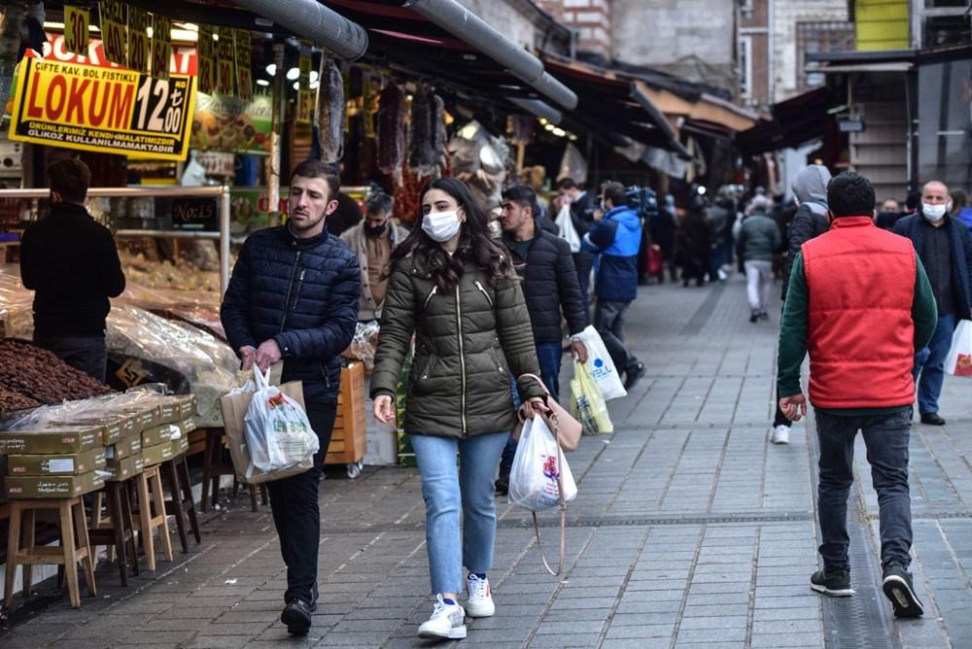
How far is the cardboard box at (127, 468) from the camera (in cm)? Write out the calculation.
Edge pixels: (106, 470), (143, 461)
Actual span ≈ 17.8 cm
Apparent span = sqrt((143 - 106)^2 + (470 - 461)^2) = 38 px
Focal length ≈ 3140 px
Distance from the camera = focal length * actual span / apparent span = 3140 * 17.8 / 38 = 1470.8 cm
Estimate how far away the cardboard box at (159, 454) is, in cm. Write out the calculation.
Edge pixels: (143, 462), (181, 451)
Actual span ≈ 19.6 cm
Apparent span = sqrt((181 - 143)^2 + (462 - 451)^2) = 40 px
Distance from the camera = focal length * actual span / apparent span = 3140 * 19.6 / 40 = 1538.6 cm
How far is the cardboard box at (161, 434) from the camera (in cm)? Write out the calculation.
Edge pixels: (141, 439), (185, 428)
Actual span ≈ 22.4 cm
Apparent span = sqrt((185 - 141)^2 + (439 - 428)^2) = 45 px
Distance from the camera = focal length * actual span / apparent span = 3140 * 22.4 / 45 = 1563.0 cm
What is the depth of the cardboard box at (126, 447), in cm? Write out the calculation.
Edge pixels: (106, 456), (141, 441)
Actual span ≈ 17.7 cm
Apparent span = sqrt((141 - 106)^2 + (456 - 441)^2) = 38 px
Distance from the camera = focal length * actual span / apparent span = 3140 * 17.7 / 38 = 1462.6 cm
